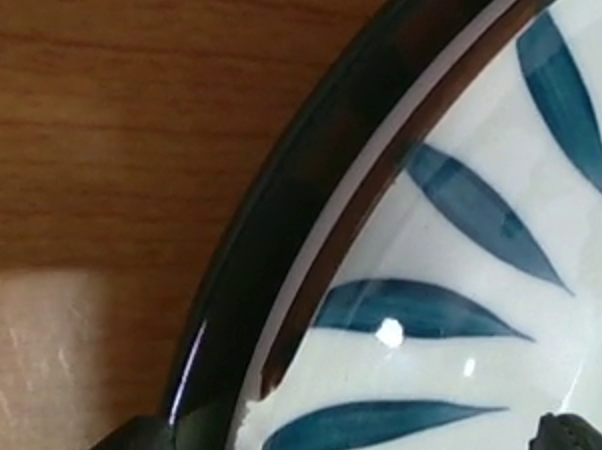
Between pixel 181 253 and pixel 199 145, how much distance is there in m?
0.017

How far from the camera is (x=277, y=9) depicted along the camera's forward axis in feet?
0.373

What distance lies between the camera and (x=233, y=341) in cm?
9.7

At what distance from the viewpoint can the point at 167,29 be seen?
10.9 cm

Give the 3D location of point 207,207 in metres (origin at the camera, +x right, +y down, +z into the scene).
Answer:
(-0.014, -0.003, 0.122)

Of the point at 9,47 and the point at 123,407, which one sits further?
the point at 123,407

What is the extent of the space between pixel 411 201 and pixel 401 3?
0.027 metres

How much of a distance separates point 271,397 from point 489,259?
0.041 meters

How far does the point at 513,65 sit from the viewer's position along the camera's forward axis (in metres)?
0.103

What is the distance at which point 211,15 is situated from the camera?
0.111 metres

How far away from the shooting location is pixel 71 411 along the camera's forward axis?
12.6cm

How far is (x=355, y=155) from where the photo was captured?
0.306 ft

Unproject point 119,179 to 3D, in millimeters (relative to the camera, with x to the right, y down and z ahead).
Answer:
(-26, -7, 115)

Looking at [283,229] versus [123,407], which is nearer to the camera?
[283,229]

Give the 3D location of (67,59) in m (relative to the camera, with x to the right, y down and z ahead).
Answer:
(-0.031, -0.022, 0.106)

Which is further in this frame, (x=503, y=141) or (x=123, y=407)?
(x=123, y=407)

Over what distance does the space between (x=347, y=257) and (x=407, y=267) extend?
12 mm

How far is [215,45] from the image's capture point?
113 millimetres

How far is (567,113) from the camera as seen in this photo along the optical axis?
11.3 centimetres

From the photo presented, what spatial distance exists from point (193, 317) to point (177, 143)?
0.031 m
